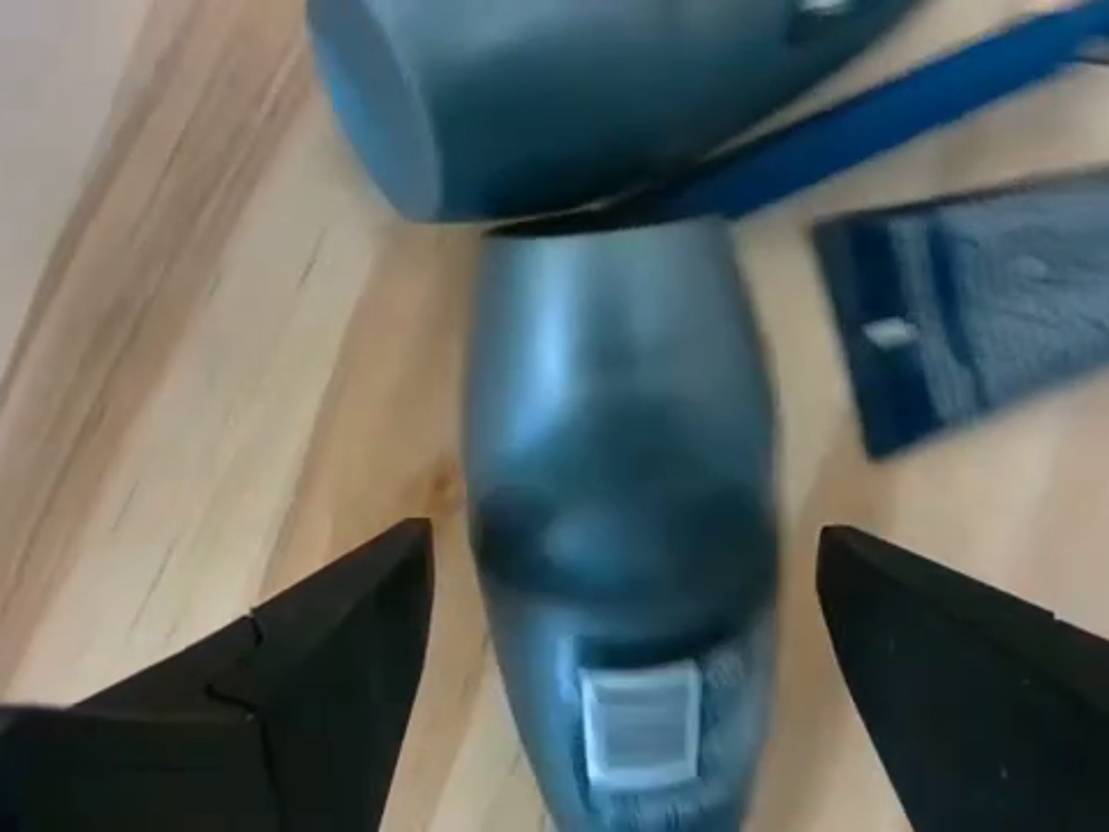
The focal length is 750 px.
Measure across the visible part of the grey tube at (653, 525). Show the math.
True span ≈ 4.6 cm
Edges: (471, 529), (776, 523)
Span in the image = sqrt((776 - 471)^2 + (529 - 523)^2) = 305 px
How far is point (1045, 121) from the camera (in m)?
0.15
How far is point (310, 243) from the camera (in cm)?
12.2
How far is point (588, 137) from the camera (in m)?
0.10
